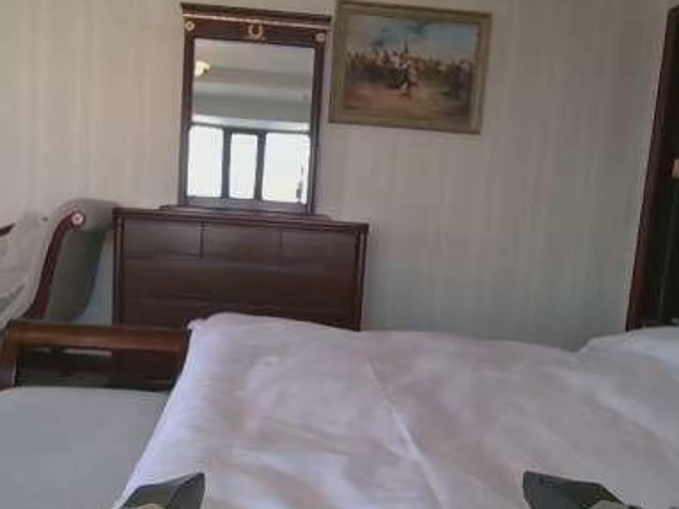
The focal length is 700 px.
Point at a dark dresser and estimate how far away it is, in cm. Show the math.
Position in the image: (188, 265)
Edge pixels: (117, 266), (363, 270)
Span in the image = sqrt((363 - 117)**2 + (270 - 266)**2) = 246 px
Real span ~ 111.9 cm
Distance = focal length * real span / span in the image = 700 * 111.9 / 246 = 318.4 cm
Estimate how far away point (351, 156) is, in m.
3.641
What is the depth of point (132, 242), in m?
3.144
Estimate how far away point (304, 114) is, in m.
3.548
